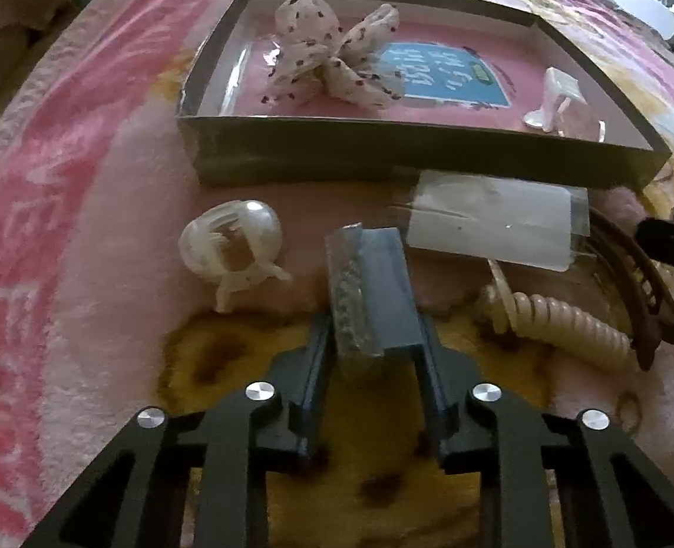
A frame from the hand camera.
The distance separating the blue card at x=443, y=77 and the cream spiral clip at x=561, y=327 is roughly 19.3 centimeters.
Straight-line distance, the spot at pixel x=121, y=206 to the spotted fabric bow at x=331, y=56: 14.3 centimeters.
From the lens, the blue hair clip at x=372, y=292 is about 10.8 centimeters away.
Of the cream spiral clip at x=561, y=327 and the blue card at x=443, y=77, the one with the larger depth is the blue card.
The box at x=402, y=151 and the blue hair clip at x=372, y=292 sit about 7.6 centimeters from each other.
